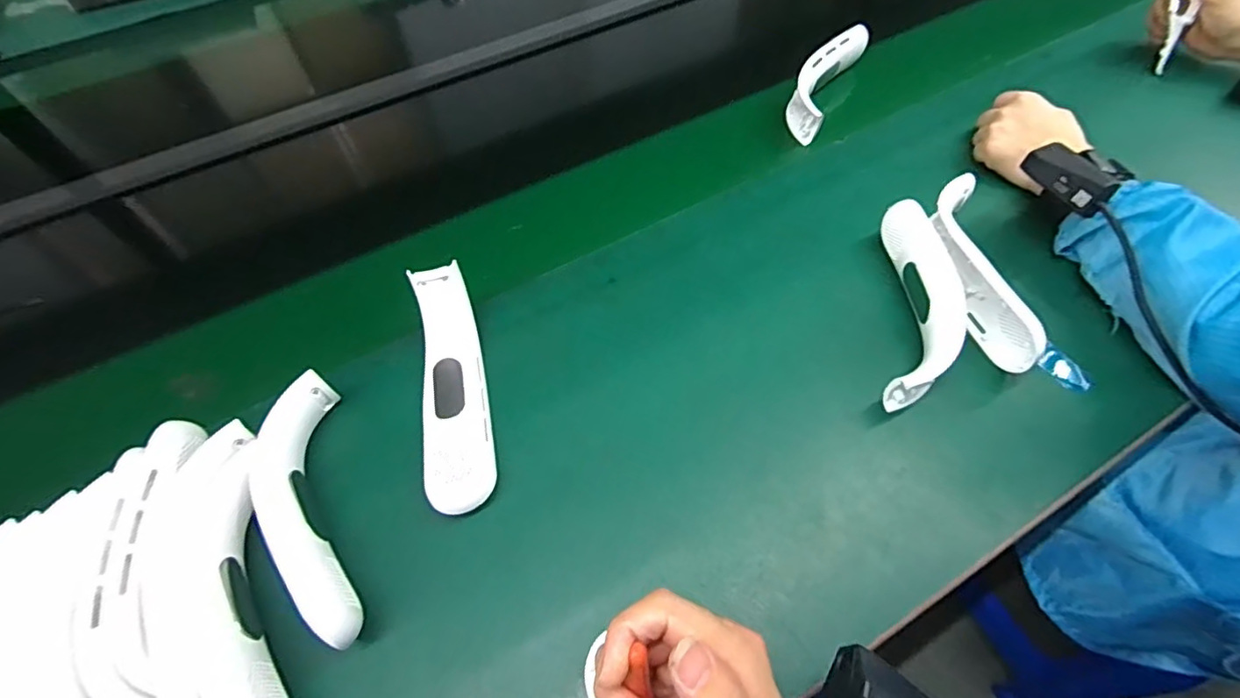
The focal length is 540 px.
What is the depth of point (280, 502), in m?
0.35
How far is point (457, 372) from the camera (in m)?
0.40
